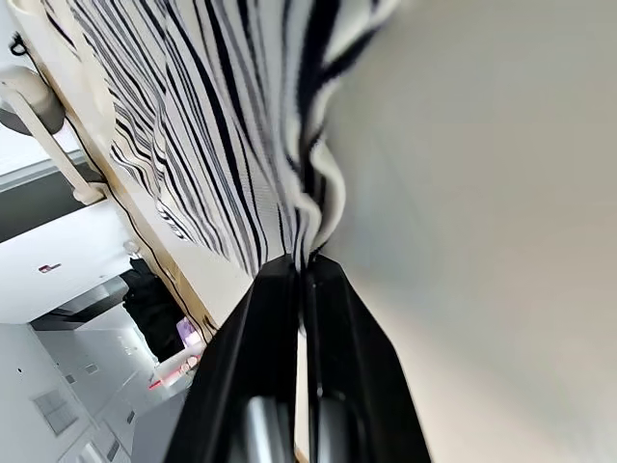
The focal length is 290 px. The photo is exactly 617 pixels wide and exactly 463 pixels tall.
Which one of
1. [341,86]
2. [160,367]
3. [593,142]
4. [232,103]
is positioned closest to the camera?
[593,142]

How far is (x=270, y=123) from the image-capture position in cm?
7.7

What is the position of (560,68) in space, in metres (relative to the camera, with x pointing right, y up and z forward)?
(0.035, 0.025, 0.040)

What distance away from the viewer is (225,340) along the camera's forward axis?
0.063 m

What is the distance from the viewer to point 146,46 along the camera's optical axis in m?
0.109

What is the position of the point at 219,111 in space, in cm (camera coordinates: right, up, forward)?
(-2.8, 4.3, 9.2)

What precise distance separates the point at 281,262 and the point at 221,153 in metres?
0.049

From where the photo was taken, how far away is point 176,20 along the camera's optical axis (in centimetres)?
8.7

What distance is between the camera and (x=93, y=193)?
2.157 feet

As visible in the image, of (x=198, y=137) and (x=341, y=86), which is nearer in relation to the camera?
(x=341, y=86)

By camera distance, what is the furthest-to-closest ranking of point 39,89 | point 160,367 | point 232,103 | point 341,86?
point 160,367 > point 39,89 > point 232,103 > point 341,86

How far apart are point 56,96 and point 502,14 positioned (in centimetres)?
76.7

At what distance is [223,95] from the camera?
86 millimetres

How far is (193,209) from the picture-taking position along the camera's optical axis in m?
0.166

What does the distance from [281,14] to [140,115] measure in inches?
5.13

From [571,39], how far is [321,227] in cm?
6.0

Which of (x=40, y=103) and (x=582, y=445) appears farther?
(x=40, y=103)

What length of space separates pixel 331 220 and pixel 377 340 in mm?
35

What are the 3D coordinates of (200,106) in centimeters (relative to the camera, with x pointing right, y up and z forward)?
(-3.8, 4.9, 10.1)

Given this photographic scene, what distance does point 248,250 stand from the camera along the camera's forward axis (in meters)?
0.133

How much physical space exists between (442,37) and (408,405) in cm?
6.3

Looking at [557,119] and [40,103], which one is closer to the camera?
[557,119]

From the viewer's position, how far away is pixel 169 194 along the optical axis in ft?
0.663
